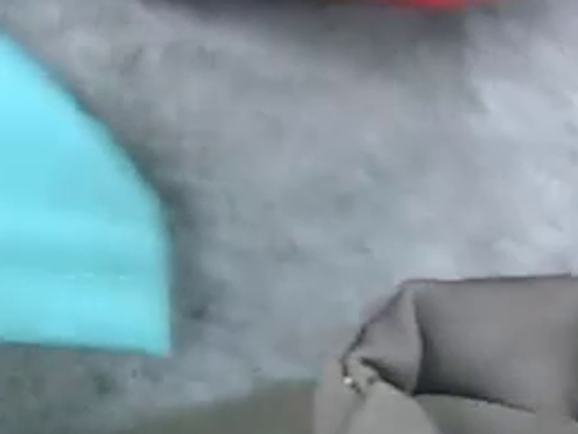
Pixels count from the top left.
estimated 3D distance, point (543, 331) to point (320, 21) = 6 cm.
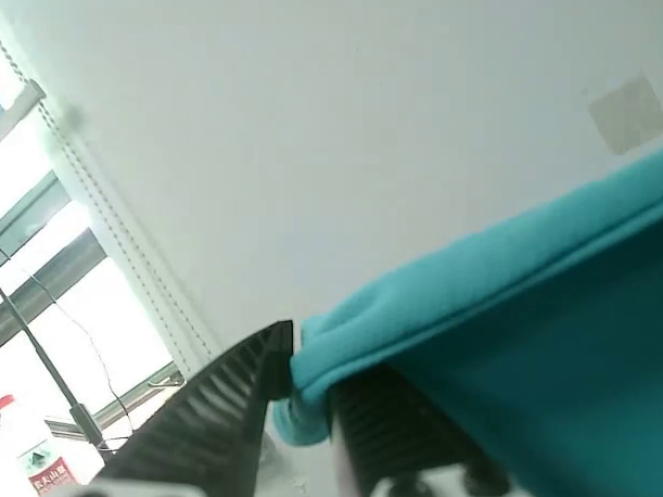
estimated 3D distance, point (349, 58) to point (79, 157) = 41 cm.
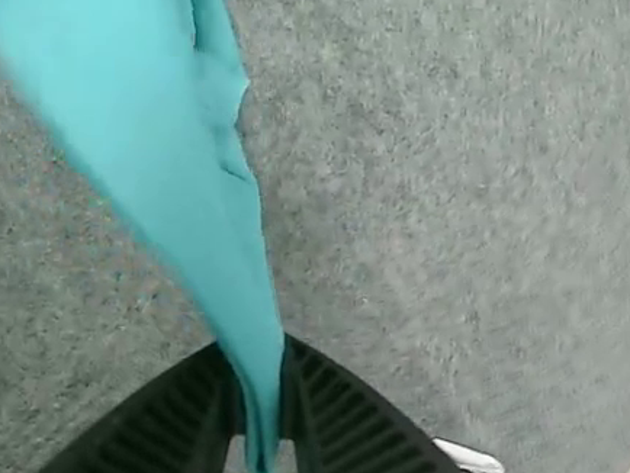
estimated 3D distance, point (592, 340) to point (156, 401) = 44 cm.
